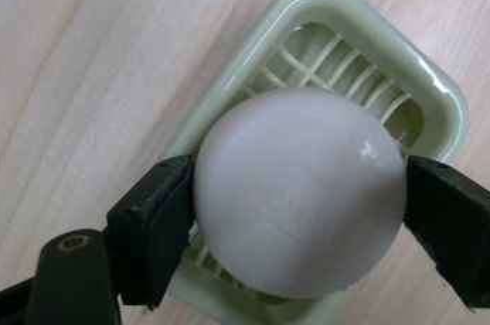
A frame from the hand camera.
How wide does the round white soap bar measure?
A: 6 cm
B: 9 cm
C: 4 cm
A

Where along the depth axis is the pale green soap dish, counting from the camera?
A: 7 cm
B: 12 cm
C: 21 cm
B

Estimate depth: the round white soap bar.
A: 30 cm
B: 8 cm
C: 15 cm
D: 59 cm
B

